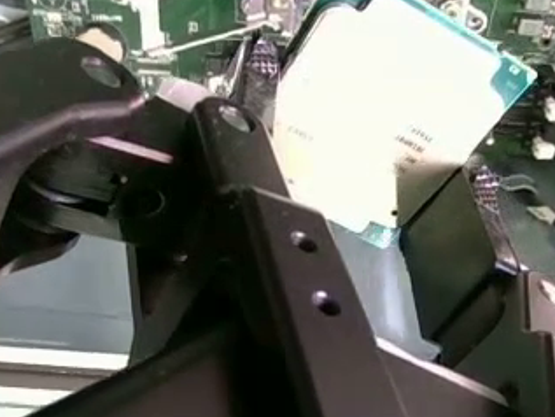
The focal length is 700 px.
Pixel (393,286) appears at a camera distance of 26.6 cm.
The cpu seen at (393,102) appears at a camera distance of 14.5 cm.
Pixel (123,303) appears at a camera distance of 24.8 cm.
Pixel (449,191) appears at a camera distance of 15.5 cm.
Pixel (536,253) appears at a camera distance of 28.8 cm.
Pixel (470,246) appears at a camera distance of 14.0 cm.
